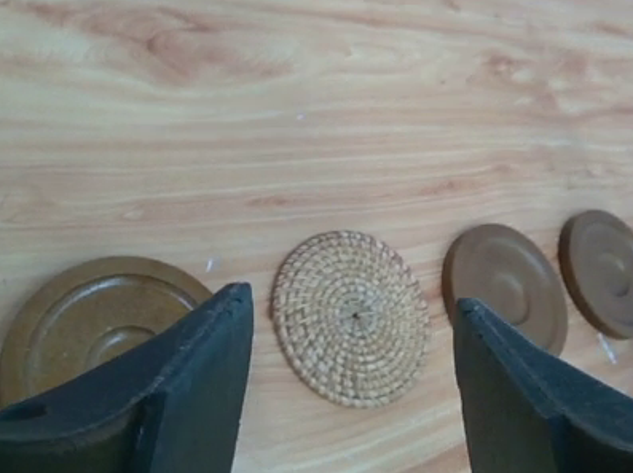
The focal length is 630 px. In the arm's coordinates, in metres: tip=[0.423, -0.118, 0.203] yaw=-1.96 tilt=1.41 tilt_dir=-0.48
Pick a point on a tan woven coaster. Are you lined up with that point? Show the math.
Tan woven coaster: pixel (349, 304)
Where the gripper would land if lowered straight down: (156, 433)
Error right in the image ≈ 0.097 m
Error up in the image ≈ 0.085 m
Image right, in the arm's axes = (cos(yaw), sin(yaw)) = (cos(-1.96), sin(-1.96)) = (-0.379, -0.925)
Image up, in the arm's axes = (-sin(yaw), cos(yaw)) = (0.925, -0.379)
Move = error right * image right + error up * image up = 0.097 * (-0.379, -0.925) + 0.085 * (0.925, -0.379) = (0.042, -0.122) m
New position = tip + move = (0.423, -0.118) + (0.042, -0.122) = (0.465, -0.240) m
Length of the move = sqrt(0.042^2 + (-0.122)^2) = 0.129 m
Lined up (within 0.02 m)? 0.129 >= 0.02, so no
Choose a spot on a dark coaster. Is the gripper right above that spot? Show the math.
Dark coaster: pixel (495, 265)
Where the gripper would land if lowered straight down: (156, 433)
Error right in the image ≈ 0.211 m
Error up in the image ≈ 0.141 m
Image right, in the arm's axes = (cos(yaw), sin(yaw)) = (cos(-1.96), sin(-1.96)) = (-0.379, -0.925)
Image up, in the arm's axes = (-sin(yaw), cos(yaw)) = (0.925, -0.379)
Move = error right * image right + error up * image up = 0.211 * (-0.379, -0.925) + 0.141 * (0.925, -0.379) = (0.050, -0.249) m
New position = tip + move = (0.423, -0.118) + (0.050, -0.249) = (0.473, -0.367) m
Length of the move = sqrt(0.050^2 + (-0.249)^2) = 0.254 m
Lined up (within 0.02 m)? 0.254 >= 0.02, so no
